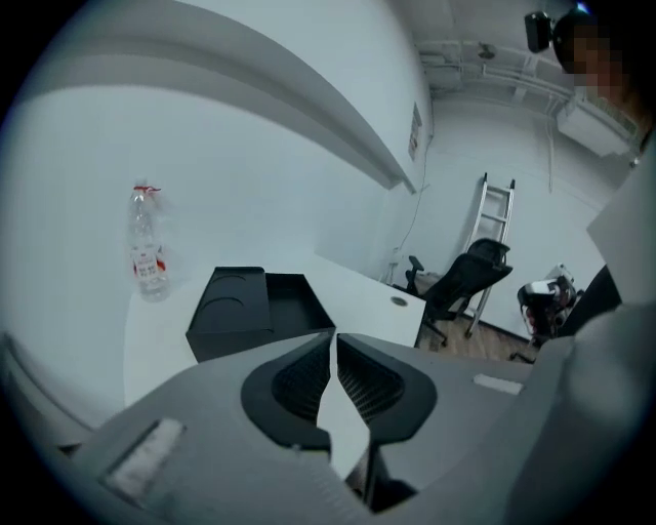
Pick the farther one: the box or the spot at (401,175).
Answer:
Probably the spot at (401,175).
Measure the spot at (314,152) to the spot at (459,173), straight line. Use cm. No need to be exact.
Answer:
Roughly 193 cm in a straight line.
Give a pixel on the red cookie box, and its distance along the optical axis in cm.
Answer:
The camera can't see the red cookie box from here.
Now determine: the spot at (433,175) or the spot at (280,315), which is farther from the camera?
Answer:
The spot at (433,175), it's more distant.
